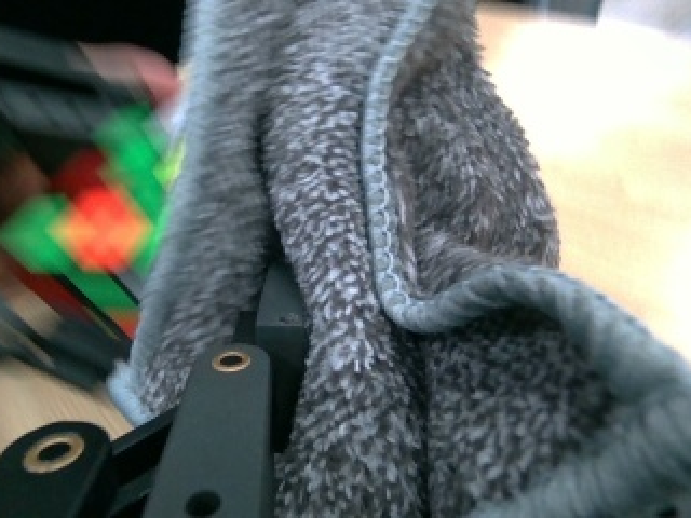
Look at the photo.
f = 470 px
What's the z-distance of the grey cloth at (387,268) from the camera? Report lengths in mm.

Approximately 79 mm

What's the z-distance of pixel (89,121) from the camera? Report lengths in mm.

Approximately 138 mm

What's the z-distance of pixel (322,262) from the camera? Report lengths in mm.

Approximately 80 mm

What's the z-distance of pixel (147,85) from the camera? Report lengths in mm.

Approximately 157 mm

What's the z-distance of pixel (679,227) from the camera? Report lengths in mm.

Approximately 275 mm

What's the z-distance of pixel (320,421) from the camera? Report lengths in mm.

Approximately 70 mm

